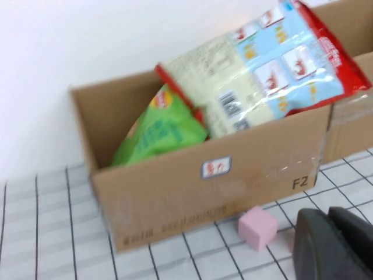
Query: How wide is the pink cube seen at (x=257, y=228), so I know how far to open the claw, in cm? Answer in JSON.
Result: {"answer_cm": 4.9}
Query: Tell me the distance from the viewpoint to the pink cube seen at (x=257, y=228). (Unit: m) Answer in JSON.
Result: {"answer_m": 0.443}
